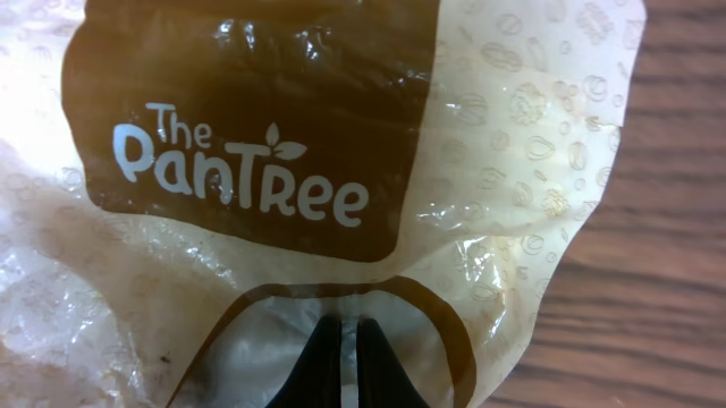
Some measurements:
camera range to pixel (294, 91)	84 millimetres.
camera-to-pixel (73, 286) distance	93 millimetres.
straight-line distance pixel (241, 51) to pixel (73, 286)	73 millimetres.
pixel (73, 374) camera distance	97 millimetres.
